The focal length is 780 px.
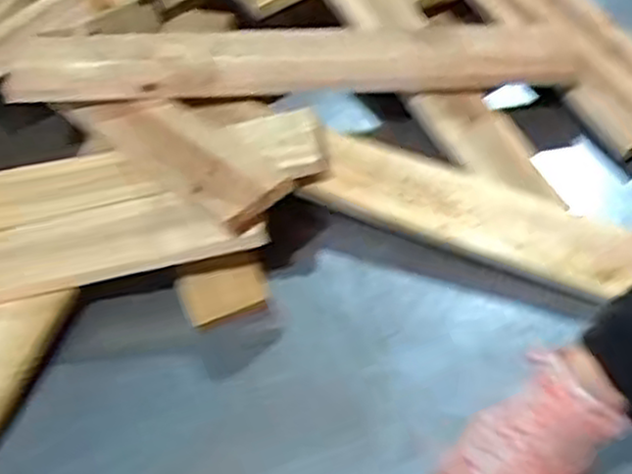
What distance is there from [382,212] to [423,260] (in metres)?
0.05

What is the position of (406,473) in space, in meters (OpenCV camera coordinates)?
(0.060, 0.158, 0.514)

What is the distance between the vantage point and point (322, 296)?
24.38 inches

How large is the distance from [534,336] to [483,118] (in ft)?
0.69

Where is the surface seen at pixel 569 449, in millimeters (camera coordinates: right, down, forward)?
(135, 114, 400)

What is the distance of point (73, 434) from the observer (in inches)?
22.59

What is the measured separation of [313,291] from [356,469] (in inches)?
6.04

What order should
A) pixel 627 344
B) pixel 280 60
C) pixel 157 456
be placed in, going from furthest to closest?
1. pixel 280 60
2. pixel 157 456
3. pixel 627 344

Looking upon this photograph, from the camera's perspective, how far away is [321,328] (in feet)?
1.98

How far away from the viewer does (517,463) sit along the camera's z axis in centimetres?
39.2

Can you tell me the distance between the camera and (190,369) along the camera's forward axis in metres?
0.60

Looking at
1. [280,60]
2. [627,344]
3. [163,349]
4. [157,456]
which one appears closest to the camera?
[627,344]

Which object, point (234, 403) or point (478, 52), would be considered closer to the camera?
point (234, 403)

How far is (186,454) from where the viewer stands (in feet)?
1.80

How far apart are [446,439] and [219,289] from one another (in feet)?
0.73

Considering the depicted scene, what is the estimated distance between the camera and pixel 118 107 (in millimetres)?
686

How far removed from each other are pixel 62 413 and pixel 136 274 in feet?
0.37

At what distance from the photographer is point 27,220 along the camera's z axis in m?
0.65

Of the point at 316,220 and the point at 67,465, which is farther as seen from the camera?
the point at 316,220

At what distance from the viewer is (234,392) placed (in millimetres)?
583

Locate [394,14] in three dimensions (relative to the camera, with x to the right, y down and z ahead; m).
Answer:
(0.087, -0.245, 0.850)

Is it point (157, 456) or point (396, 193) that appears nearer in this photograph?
point (157, 456)

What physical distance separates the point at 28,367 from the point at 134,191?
154 millimetres
